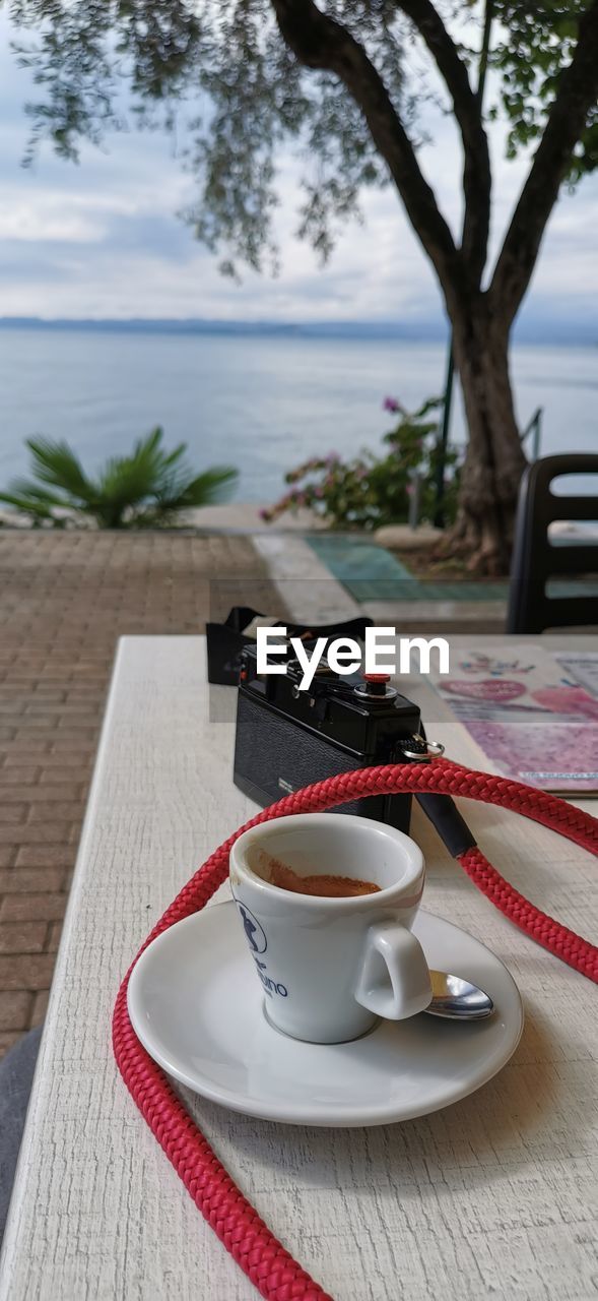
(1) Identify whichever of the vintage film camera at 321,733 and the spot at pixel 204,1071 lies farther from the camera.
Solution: The vintage film camera at 321,733.
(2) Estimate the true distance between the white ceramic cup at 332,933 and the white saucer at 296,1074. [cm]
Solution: 4.7cm.
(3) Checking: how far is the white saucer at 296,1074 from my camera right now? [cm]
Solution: 44.2cm.
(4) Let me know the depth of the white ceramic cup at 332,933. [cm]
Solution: 43.5cm.
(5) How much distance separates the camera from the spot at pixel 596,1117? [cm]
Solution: 45.1cm.
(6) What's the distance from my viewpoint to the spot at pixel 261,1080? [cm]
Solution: 43.9cm.
